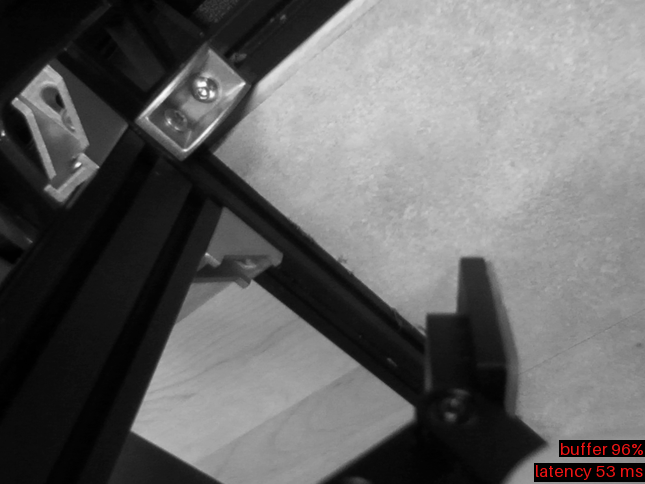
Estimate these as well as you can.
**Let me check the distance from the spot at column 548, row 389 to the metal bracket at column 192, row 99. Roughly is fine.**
204 mm

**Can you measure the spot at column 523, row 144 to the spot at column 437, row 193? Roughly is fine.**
36 mm

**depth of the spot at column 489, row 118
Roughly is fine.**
237 mm

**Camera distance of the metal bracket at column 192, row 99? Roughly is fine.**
237 mm

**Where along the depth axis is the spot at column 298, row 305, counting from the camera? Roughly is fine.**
271 mm

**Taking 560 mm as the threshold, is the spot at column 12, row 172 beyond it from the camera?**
No

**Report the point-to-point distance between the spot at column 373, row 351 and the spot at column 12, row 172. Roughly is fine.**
148 mm

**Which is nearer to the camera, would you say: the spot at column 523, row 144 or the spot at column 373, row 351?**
The spot at column 523, row 144

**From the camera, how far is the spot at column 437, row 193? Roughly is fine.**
257 mm

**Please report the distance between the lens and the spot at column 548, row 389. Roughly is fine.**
316 mm

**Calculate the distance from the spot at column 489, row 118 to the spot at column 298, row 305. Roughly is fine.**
101 mm

